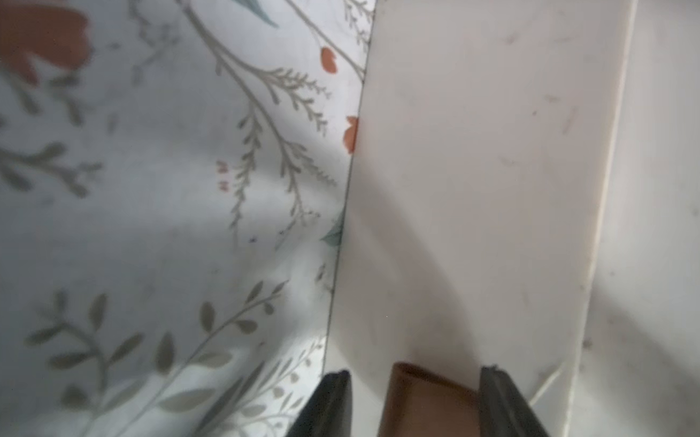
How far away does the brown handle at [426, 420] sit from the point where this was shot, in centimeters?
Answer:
10
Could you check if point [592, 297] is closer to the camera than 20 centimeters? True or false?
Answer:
true
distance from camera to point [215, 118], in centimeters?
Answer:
8
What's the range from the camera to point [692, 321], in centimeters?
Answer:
8
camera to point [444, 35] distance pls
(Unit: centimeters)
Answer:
10
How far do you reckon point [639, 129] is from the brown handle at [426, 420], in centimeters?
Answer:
10
